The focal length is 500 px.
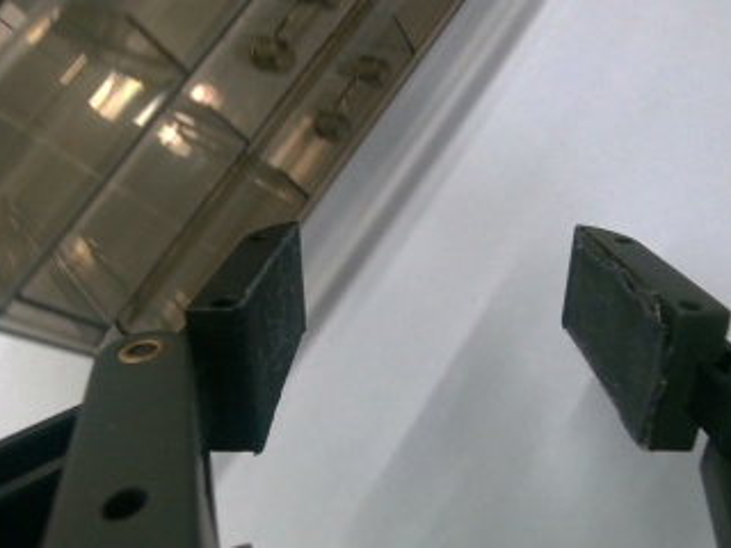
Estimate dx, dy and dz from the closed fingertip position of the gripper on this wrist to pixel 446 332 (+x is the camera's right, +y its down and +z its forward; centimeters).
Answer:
(1.1, 2.2, 4.0)

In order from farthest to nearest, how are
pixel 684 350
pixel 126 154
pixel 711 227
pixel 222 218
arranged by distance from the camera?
pixel 222 218, pixel 126 154, pixel 711 227, pixel 684 350

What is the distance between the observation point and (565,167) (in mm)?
150

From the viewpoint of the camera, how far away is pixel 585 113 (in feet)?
0.505

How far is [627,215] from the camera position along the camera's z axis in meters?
0.134

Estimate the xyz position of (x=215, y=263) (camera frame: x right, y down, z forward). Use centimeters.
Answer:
(-5.1, -0.3, 17.4)

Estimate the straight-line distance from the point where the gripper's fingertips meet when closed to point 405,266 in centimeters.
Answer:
5.6

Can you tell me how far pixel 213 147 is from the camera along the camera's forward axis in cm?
15.7

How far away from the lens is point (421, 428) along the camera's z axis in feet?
0.455

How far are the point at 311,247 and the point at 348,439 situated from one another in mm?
72

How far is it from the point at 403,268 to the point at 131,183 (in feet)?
0.277

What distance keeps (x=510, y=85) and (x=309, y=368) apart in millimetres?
121

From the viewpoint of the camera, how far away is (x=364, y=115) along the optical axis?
18.5cm

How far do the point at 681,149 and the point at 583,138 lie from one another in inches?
1.11

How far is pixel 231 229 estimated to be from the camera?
17.3cm

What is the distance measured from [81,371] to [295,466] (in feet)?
0.403

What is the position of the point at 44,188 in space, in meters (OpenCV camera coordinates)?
(-0.082, -0.022, 0.134)

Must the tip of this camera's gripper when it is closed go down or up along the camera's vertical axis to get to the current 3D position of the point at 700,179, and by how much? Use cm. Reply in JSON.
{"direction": "up", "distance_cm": 2.1}

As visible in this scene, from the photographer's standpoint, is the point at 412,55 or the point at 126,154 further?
the point at 412,55

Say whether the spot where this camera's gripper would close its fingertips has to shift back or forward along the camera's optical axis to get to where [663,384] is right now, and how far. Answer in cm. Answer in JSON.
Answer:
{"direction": "back", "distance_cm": 3.3}

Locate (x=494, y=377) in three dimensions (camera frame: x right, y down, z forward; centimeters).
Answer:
(3.6, 2.9, 13.4)

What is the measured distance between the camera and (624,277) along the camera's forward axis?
0.082 metres

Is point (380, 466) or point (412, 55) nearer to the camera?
point (380, 466)

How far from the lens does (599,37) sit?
0.163m

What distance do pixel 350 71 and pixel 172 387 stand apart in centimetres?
14.2

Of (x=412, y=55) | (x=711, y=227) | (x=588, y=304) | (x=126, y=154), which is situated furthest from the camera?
(x=412, y=55)

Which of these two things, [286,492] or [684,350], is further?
[286,492]
